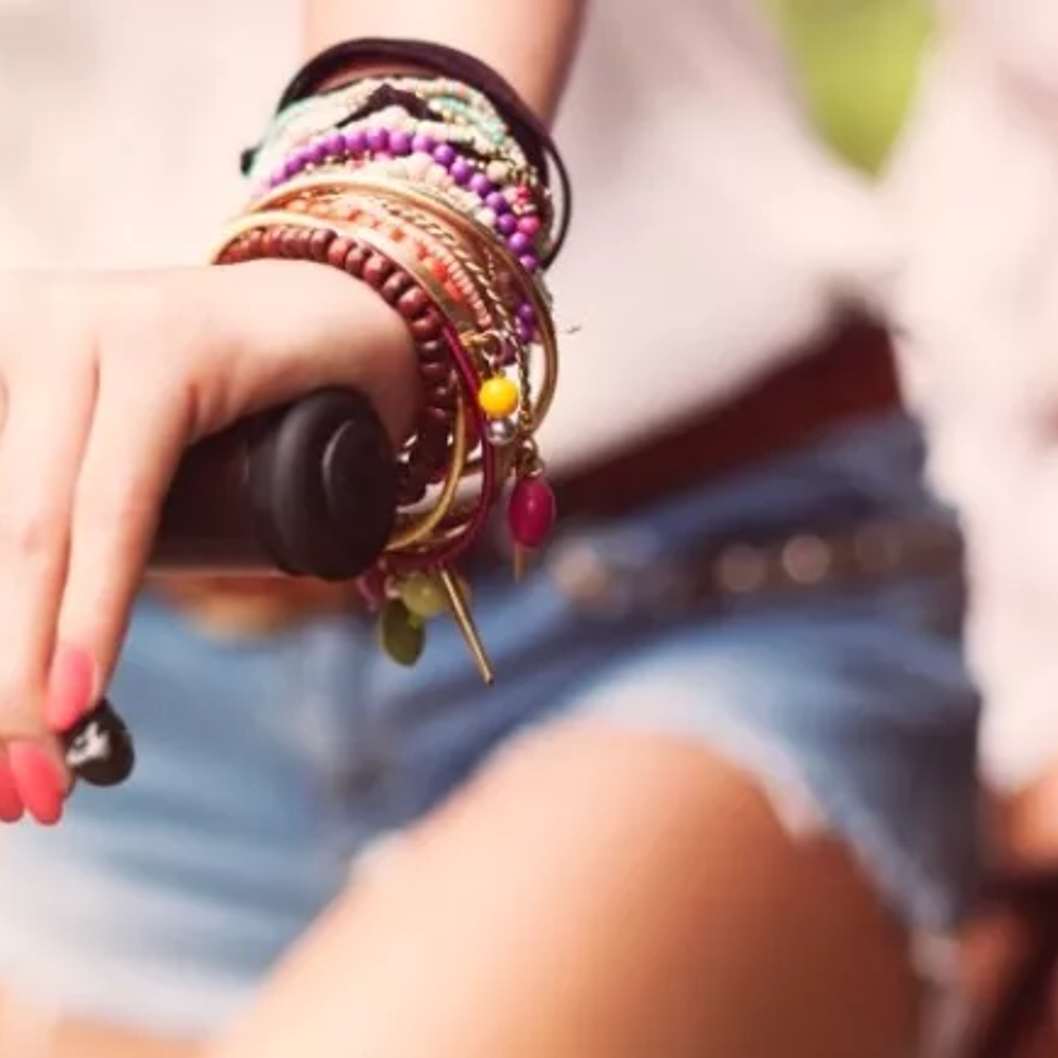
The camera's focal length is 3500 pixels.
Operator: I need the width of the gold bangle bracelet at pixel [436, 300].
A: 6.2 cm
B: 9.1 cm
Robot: A
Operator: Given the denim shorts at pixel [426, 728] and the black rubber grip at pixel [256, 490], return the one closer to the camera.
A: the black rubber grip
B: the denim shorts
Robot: A
